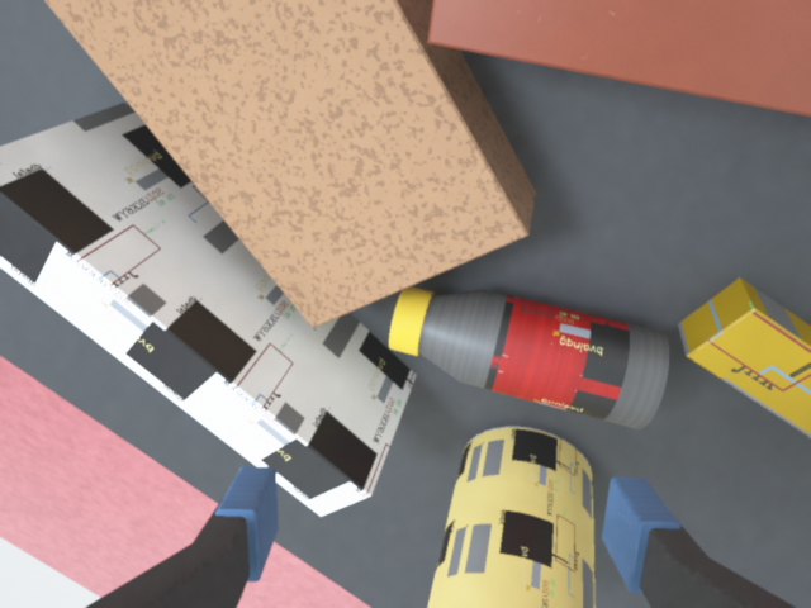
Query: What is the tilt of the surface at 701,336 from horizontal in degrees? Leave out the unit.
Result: 89
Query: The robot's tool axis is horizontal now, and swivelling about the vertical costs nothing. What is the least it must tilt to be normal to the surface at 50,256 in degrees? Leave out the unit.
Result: 90
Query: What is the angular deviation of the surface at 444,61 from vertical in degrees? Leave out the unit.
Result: 0
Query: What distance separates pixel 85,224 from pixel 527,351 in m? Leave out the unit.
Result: 0.176
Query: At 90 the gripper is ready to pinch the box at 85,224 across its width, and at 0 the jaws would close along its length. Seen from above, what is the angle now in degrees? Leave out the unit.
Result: 43
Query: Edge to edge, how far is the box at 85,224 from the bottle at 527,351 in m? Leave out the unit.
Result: 0.025
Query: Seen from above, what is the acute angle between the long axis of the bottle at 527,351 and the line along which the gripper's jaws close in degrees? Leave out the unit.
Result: 4
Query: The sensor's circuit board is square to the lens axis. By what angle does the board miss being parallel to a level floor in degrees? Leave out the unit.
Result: 39
